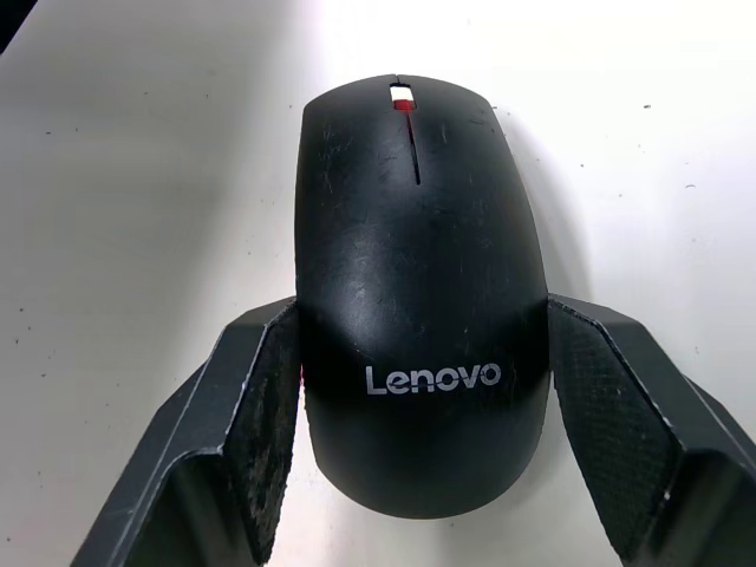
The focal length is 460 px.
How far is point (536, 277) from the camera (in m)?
0.101
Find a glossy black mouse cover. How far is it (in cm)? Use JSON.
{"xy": [421, 284], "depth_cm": 8.8}
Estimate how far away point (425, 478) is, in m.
0.086
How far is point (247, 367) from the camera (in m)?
0.064
